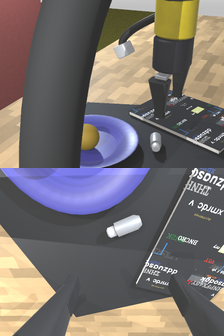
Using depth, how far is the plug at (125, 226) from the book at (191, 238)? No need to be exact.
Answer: approx 11 cm
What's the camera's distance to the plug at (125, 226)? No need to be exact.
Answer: 17 cm.
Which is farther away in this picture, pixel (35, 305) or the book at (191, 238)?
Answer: Pixel (35, 305), I'd say.
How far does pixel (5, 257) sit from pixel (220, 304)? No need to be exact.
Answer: Straight line: 45 cm.
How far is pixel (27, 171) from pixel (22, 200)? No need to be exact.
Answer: About 4 cm apart.
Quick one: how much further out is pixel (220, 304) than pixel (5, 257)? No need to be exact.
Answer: Looks like 5 cm.
